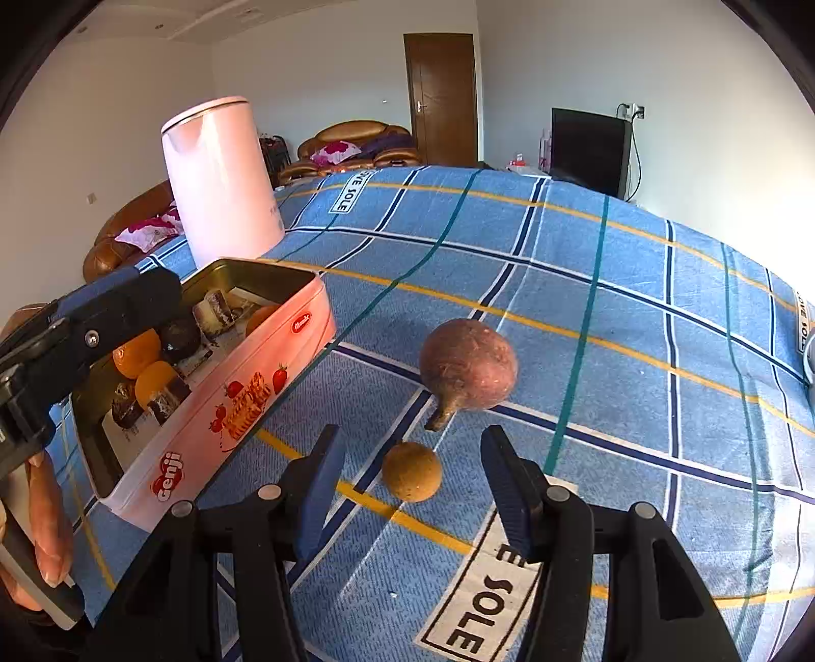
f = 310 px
Question: If the photo were mistakenly rotated 180 degrees and then flipped top-to-bottom, which side of centre would the pink tin at [224, 403] be on, right or left?
Answer: right

Question: With pixel x increasing to the right, is the image centre's x minus the blue checked cloth at [637, 285]'s x-coordinate negative or positive?
Answer: negative

Question: Would turning the camera left reduce the error in centring the pink tin at [224, 403]?
Answer: yes

